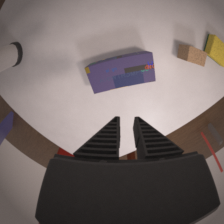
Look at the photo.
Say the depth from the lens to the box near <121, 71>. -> 21 cm
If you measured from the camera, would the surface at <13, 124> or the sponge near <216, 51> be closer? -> the sponge near <216, 51>
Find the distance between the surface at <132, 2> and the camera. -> 15 cm
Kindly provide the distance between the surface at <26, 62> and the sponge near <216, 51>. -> 60 cm
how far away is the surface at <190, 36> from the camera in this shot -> 17 cm
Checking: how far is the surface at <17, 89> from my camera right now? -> 30 cm
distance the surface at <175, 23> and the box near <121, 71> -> 21 cm
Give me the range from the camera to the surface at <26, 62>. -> 24 cm
